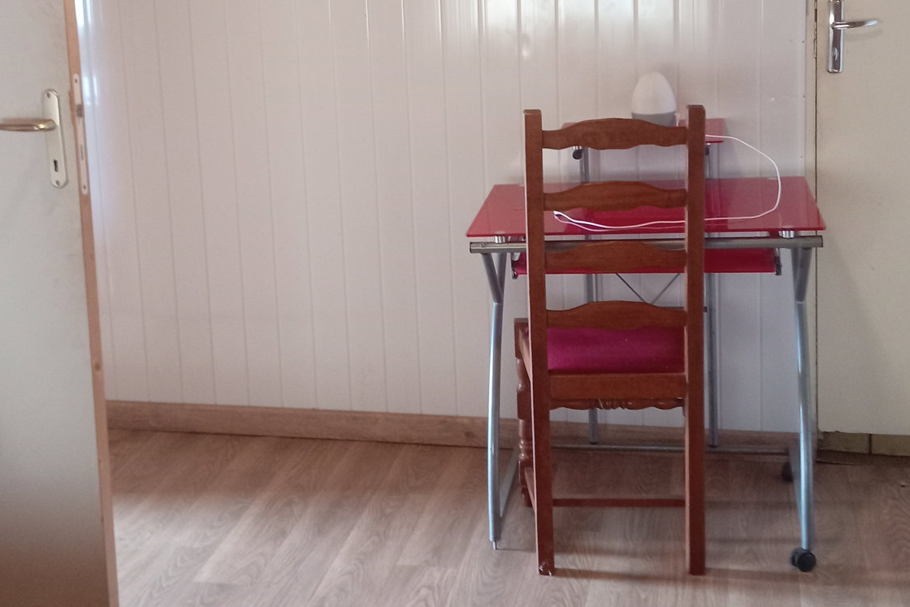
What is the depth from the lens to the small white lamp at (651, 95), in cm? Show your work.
Edges: (656, 71), (656, 125)
True span across the line of sight ~ 12.7 cm
Span in pixels = 125 - 71 = 54 px
Focal length ~ 1350 px
Distance = focal length * true span / span in pixels = 1350 * 12.7 / 54 = 317.5 cm
